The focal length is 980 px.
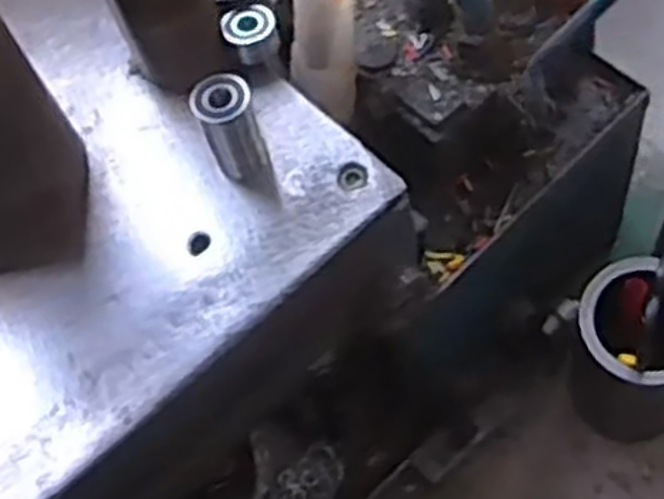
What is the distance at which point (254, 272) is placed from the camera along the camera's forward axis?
2.001 ft

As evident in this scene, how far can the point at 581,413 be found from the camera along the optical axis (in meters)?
0.985

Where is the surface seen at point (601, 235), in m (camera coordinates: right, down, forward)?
(0.283, -0.015, 1.008)

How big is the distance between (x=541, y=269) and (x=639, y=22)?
441mm

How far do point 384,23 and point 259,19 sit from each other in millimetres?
162

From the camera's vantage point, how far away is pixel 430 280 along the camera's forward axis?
78.8cm

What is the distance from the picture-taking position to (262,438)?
0.888m

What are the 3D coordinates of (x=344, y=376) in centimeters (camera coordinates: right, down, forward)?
(1.3, 11.4, 89.1)

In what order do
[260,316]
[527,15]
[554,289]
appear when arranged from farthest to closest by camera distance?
[554,289]
[527,15]
[260,316]

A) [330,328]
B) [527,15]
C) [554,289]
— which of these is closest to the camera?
[330,328]

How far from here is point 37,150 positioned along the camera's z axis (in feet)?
1.915

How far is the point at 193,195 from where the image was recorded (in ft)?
2.124

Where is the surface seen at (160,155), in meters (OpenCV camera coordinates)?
(-0.111, -0.062, 0.663)

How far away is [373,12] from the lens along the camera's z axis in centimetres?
80.6

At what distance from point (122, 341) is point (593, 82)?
0.487 meters

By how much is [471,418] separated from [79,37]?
503 mm

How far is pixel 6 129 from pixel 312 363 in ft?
0.842

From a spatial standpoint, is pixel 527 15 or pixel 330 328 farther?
pixel 527 15

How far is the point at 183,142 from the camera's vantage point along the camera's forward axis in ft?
2.180

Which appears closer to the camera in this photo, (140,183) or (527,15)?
(140,183)

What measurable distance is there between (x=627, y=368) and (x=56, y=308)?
18.51 inches

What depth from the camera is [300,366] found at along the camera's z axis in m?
0.689
